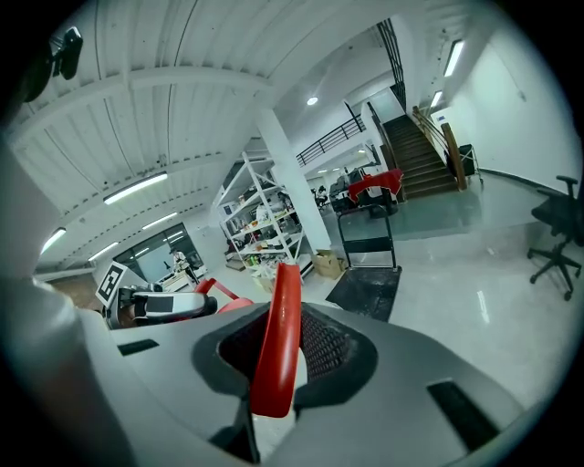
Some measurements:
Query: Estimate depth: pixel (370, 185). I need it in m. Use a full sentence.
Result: From the lens, pixel (370, 185) is about 1.91 m away.
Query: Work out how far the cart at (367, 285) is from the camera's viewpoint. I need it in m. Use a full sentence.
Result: The estimated depth of the cart at (367, 285) from the camera is 1.12 m.
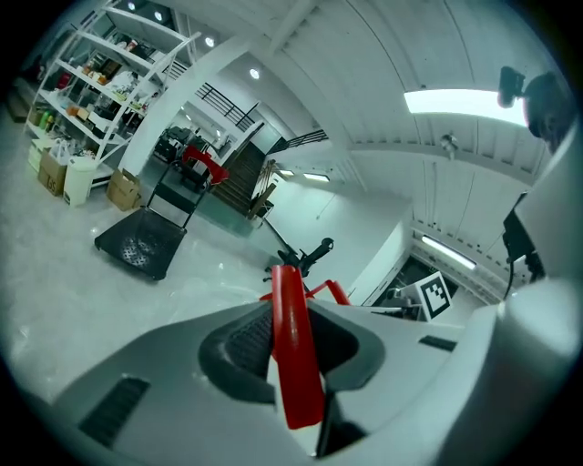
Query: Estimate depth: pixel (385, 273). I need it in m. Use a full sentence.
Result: From the lens, pixel (385, 273) is about 2.96 m away.
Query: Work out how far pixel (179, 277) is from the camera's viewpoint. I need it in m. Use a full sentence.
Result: The estimated depth of pixel (179, 277) from the camera is 1.04 m.
